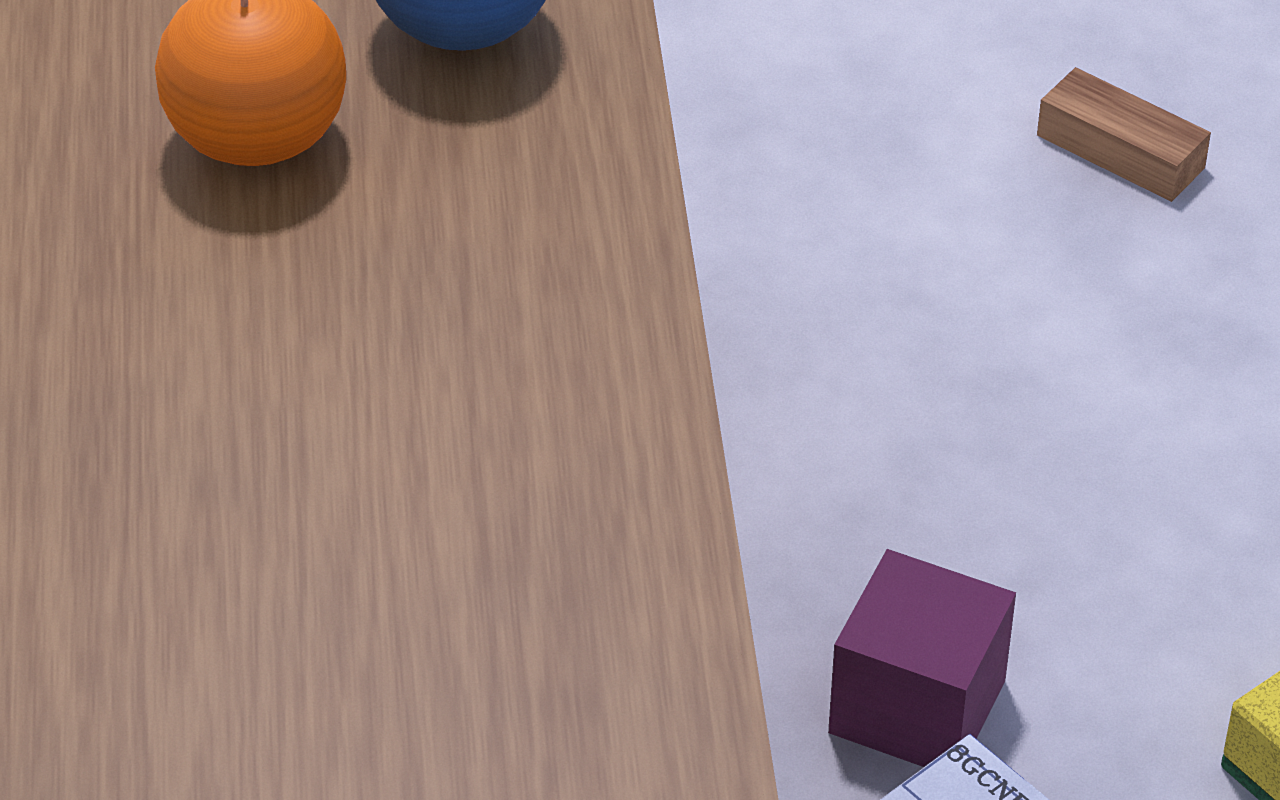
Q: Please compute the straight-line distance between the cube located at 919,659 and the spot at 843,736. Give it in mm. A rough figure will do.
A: 53 millimeters
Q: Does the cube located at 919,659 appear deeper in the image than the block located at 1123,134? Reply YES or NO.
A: NO
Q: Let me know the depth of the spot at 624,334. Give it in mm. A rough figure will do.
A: 1128 millimeters
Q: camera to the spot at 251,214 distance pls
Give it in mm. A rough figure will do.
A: 1165 millimeters
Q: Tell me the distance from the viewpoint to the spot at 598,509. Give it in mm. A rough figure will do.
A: 1076 millimeters
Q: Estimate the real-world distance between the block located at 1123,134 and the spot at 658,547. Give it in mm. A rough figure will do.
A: 473 millimeters
